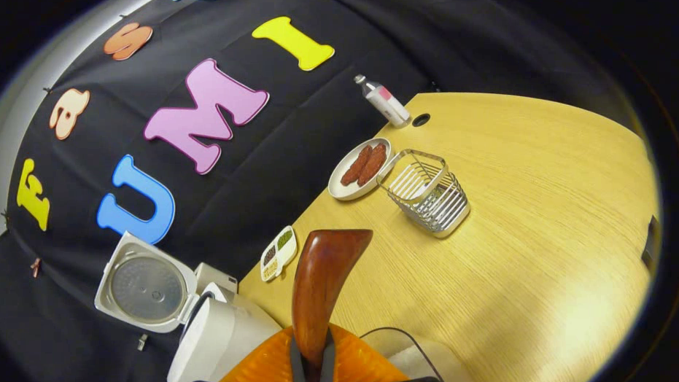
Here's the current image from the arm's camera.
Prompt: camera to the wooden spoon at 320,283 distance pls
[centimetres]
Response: ~8.4 centimeters

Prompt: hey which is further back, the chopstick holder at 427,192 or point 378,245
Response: point 378,245

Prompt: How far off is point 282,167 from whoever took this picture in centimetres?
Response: ~75.2 centimeters

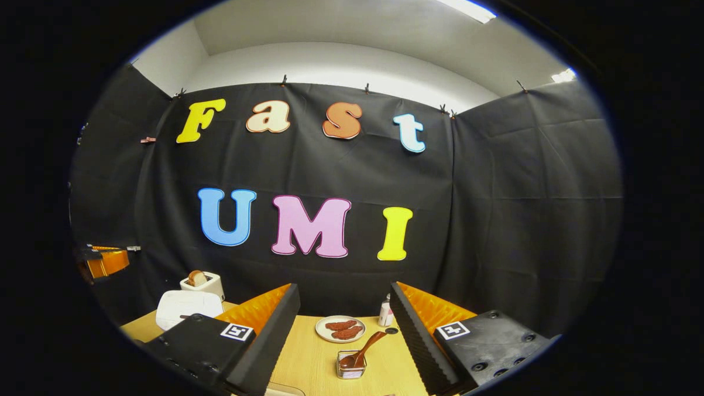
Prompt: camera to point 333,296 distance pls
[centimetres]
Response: ~81.2 centimeters

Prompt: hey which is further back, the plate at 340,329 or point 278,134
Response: point 278,134

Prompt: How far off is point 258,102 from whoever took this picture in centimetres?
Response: ~82.2 centimeters

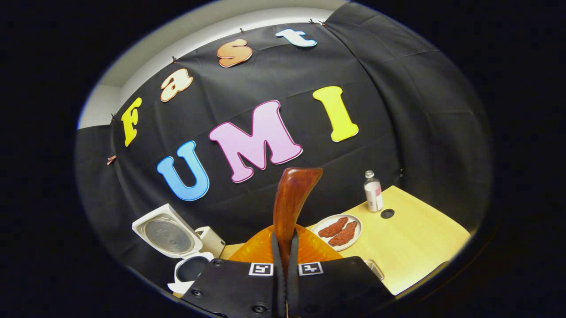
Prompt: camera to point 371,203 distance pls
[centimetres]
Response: ~43.4 centimeters

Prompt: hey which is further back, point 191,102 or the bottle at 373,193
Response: point 191,102

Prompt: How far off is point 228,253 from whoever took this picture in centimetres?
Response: ~53.7 centimeters

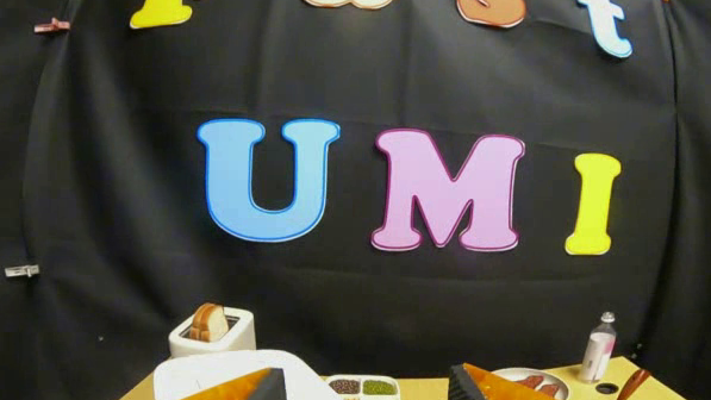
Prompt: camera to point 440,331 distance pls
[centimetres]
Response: ~85.3 centimeters

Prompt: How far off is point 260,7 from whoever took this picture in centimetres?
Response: ~82.7 centimeters

